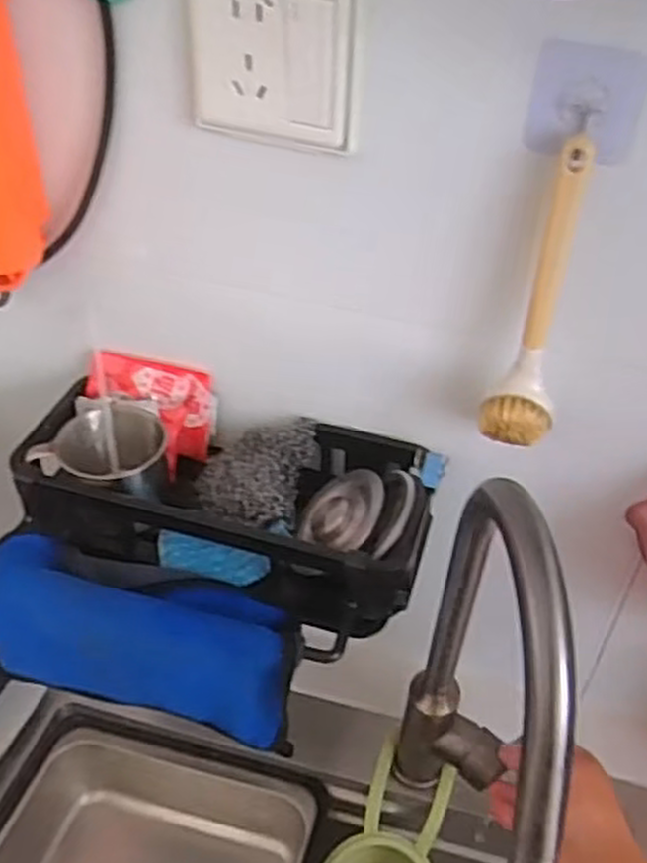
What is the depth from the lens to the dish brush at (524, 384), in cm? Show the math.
Edge pixels: (565, 141), (516, 446)
Physical size across the line of sight ≈ 18.0 cm
Size in the image = sqrt((565 - 516)^2 + (446 - 141)^2) = 309 px
Focal length ≈ 770 px
Depth = focal length * physical size / size in the image = 770 * 18.0 / 309 = 44.9 cm
